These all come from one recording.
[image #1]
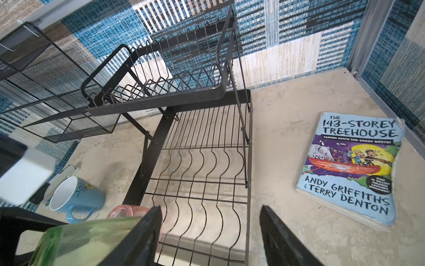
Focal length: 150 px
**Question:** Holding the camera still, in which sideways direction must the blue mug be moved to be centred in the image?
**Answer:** right

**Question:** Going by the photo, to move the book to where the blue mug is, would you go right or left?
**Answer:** left

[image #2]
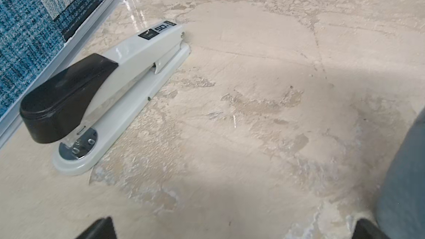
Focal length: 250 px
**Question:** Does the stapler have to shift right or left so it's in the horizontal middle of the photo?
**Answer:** right

